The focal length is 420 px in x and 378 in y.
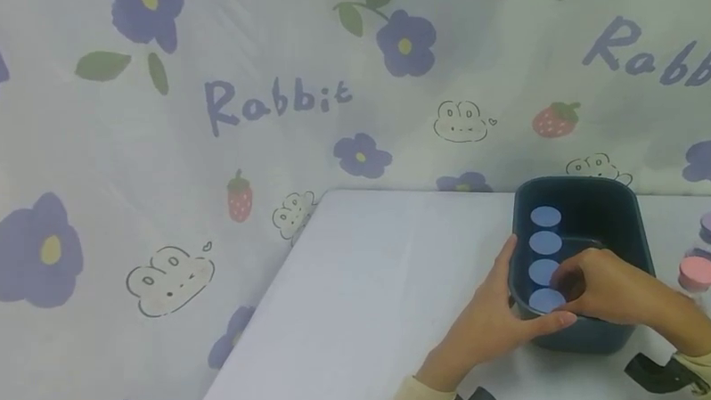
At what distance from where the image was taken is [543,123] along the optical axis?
612mm

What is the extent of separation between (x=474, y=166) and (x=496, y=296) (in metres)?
0.35

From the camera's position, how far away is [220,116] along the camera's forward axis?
634 mm

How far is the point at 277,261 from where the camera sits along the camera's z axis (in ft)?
2.56

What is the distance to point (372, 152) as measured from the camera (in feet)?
2.60

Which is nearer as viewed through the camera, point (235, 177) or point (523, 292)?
point (523, 292)

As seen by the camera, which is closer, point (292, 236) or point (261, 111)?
point (261, 111)

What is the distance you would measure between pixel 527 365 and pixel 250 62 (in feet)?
1.92

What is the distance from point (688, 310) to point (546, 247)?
0.20 metres

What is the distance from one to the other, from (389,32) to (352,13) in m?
0.06

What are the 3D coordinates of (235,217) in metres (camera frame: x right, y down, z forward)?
(-0.173, 0.027, 0.681)

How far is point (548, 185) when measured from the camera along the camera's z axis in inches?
20.88

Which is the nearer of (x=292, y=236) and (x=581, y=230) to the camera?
(x=581, y=230)

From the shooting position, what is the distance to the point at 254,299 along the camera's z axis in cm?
71.8

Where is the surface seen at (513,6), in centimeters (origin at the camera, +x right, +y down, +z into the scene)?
(19.8, -27.7, 49.0)

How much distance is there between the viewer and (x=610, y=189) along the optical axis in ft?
1.64

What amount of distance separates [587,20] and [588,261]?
0.34m

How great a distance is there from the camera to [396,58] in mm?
614

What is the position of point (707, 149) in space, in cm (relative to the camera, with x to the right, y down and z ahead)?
(54.8, -8.5, 54.8)

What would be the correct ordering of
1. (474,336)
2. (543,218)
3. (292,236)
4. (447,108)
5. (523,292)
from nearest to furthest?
(474,336) < (523,292) < (543,218) < (447,108) < (292,236)

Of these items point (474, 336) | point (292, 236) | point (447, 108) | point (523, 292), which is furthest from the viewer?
point (292, 236)

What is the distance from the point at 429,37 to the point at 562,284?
1.338ft

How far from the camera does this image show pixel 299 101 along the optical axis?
69.7cm
